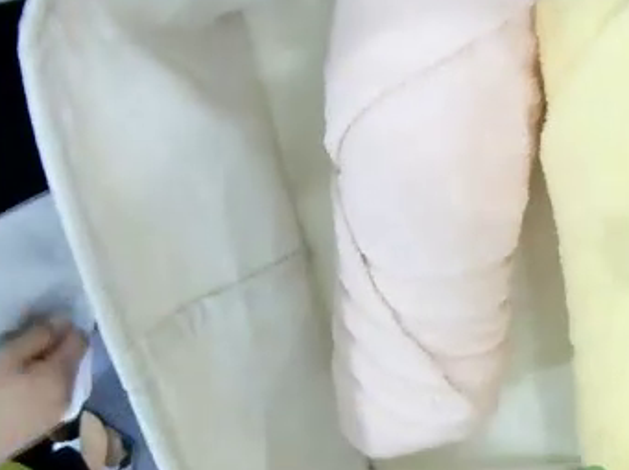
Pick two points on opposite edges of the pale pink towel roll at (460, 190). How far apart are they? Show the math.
True size ≈ 7.0 cm
Edges: (337, 185), (529, 193)
Size in the image = √((529 - 337)² + (193 - 185)²) = 192 px
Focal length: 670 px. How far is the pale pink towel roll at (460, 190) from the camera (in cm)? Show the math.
Distance = focal length × true size / size in the image = 670 × 7.0 / 192 = 24.4 cm
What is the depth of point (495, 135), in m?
0.22
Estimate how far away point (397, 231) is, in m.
0.24
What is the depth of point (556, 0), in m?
0.20
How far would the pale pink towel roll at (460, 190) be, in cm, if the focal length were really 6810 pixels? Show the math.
Distance = focal length × true size / size in the image = 6810 × 7.0 / 192 = 248.3 cm
